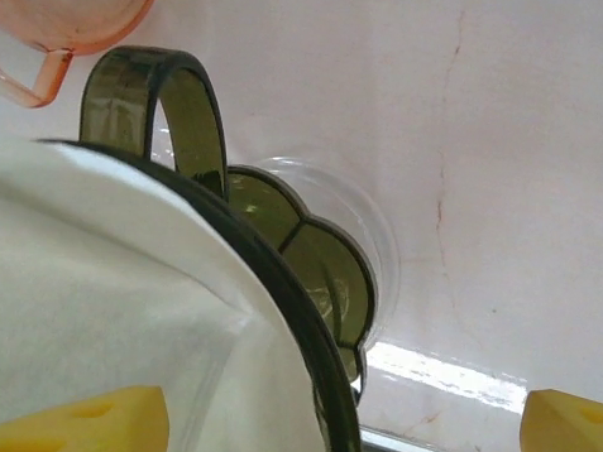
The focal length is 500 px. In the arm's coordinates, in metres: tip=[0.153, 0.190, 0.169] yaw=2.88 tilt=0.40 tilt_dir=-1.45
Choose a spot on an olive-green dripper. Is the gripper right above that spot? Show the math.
Olive-green dripper: pixel (315, 274)
Spot straight below the gripper: (344, 413)
Error right in the picture ≈ -0.017 m
Error up in the picture ≈ 0.017 m
Picture right, in the arm's axes = (cos(yaw), sin(yaw)) = (cos(2.88), sin(2.88)) = (-0.966, 0.259)
Picture up, in the arm's axes = (-sin(yaw), cos(yaw)) = (-0.259, -0.966)
Move = error right × picture right + error up × picture up = -0.017 × (-0.966, 0.259) + 0.017 × (-0.259, -0.966) = (0.012, -0.021) m
Goal = tip + move = (0.153, 0.190) + (0.012, -0.021) = (0.165, 0.169) m
Distance to move = √(0.012² + (-0.021)²) = 0.024 m
Lined up (within 0.02 m)? 0.024 ≥ 0.02, so no
